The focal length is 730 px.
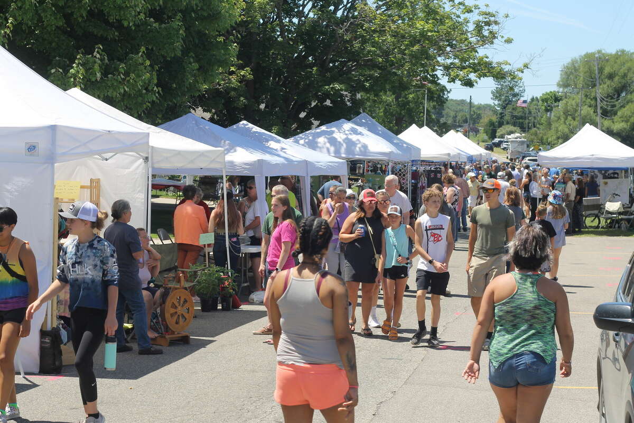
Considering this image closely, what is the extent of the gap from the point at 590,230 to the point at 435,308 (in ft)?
62.9

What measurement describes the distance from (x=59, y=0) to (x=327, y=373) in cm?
1238

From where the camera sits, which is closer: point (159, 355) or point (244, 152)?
point (159, 355)

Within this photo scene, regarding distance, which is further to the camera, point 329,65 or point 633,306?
point 329,65

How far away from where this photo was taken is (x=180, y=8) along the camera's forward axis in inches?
663

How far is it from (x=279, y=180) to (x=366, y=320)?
5.63 m

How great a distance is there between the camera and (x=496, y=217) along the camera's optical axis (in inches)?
333

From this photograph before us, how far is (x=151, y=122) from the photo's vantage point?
19.4 meters

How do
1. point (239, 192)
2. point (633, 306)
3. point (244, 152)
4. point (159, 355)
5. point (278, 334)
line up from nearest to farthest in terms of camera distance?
point (633, 306)
point (278, 334)
point (159, 355)
point (244, 152)
point (239, 192)

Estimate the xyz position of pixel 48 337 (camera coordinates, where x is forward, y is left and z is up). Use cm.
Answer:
(740, 274, -128)

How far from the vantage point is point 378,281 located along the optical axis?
9.08 metres

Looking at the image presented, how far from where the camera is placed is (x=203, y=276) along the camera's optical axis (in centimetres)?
1079

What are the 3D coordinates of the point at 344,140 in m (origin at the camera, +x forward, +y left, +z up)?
(19.75, -0.75, 1.92)

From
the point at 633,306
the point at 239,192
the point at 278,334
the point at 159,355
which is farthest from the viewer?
the point at 239,192

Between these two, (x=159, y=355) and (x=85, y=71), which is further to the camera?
(x=85, y=71)

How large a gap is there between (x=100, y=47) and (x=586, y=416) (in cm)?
1225

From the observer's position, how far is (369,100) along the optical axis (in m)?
29.9

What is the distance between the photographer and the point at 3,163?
287 inches

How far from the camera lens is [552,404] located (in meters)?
6.49

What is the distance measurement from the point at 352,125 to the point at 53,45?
8.59m

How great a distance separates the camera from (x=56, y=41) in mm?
15148

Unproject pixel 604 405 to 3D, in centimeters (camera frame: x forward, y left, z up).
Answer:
(458, -182, -123)

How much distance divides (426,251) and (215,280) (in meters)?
3.60
